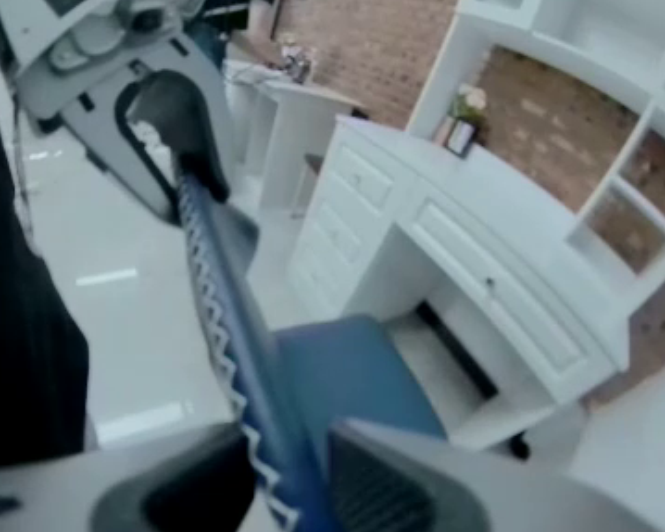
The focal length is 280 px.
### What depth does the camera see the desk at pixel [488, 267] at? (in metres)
Approx. 0.599 metres

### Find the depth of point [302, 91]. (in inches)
Approx. 52.3 inches

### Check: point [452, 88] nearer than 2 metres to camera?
Yes

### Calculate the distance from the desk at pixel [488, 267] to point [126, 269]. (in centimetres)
Approx. 133.9 centimetres

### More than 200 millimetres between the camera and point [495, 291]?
Yes

